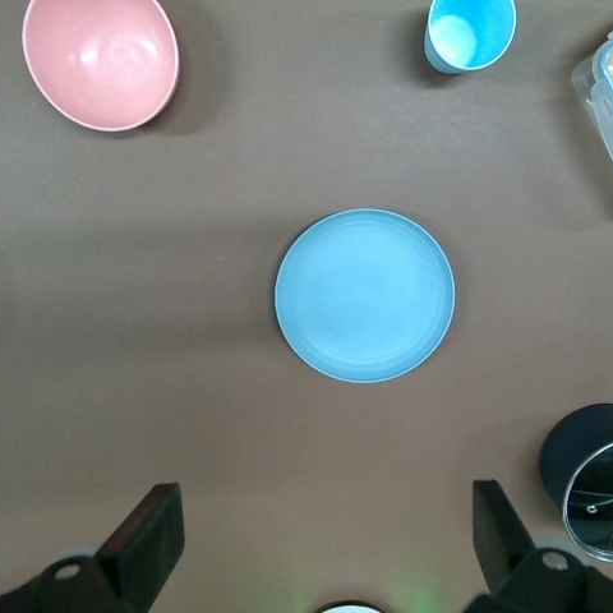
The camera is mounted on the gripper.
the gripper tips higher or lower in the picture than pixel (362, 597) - higher
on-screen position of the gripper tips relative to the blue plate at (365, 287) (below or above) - below
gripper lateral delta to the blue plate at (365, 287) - right: 19 millimeters
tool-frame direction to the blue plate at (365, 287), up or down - up
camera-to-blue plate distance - 568 millimeters
